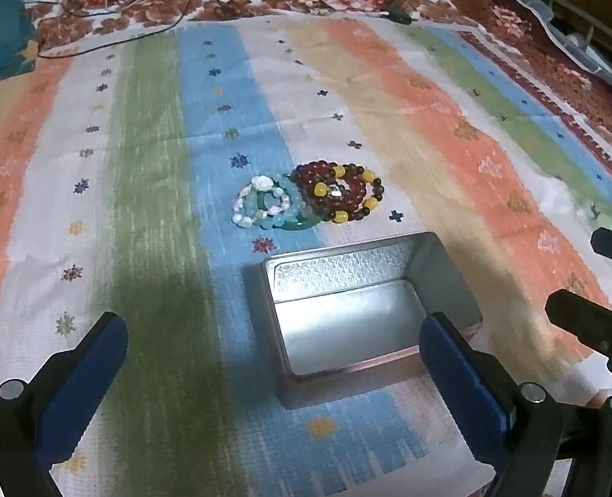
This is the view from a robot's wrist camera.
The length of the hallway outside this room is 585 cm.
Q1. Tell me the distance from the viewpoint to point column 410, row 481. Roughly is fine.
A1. 20 centimetres.

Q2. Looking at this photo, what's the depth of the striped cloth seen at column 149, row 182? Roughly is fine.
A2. 36 centimetres.

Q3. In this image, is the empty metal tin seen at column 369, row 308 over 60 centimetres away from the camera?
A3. No.

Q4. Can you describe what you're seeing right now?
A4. I see an open, empty metal tin and a small pile of beaded bracelets on a colourful striped cloth, with gripper fingers at the edges of the view.

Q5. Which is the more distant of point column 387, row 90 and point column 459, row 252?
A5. Point column 387, row 90.

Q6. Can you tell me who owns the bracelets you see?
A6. No, I can't tell who owns them from a photo.

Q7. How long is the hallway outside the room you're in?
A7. The hallway outside this room is 585 cm long.

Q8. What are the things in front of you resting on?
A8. A striped, patterned cloth

